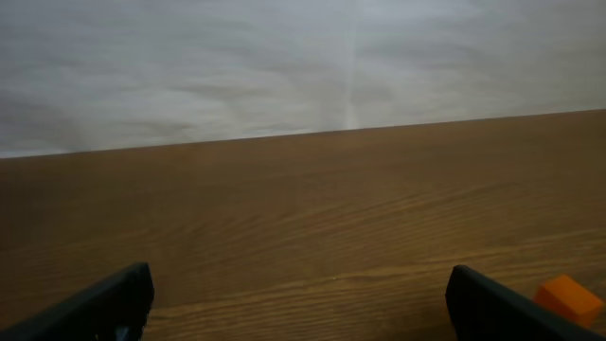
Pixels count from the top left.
distance camera the spot at x=261, y=83
Options: 540.8 cm | 259.6 cm | 59.8 cm | 124.6 cm
59.8 cm
depth from camera for the spot at x=573, y=193
Options: 21.9 cm | 98.2 cm | 46.4 cm
46.4 cm
The spot at x=21, y=93 from the spot at x=359, y=34, distance?
Options: 43.2 cm | 60.5 cm
60.5 cm
How far is the spot at x=21, y=93 from where the picture was taken?
Options: 162.6 cm | 91.4 cm | 289.2 cm | 51.4 cm
51.4 cm
How far from the camera would you say the spot at x=395, y=144 is?
Options: 135.8 cm | 62.1 cm | 296.8 cm
62.1 cm
depth of the spot at x=559, y=162
Options: 55.2 cm | 35.2 cm | 86.3 cm
55.2 cm
Straight-line distance, the spot at x=573, y=193 to the spot at x=318, y=169?
Options: 20.1 cm | 76.2 cm | 39.2 cm | 10.3 cm
39.2 cm
How far is the spot at x=395, y=144 away from the spot at x=559, y=162?
Options: 28.8 cm | 51.3 cm
28.8 cm
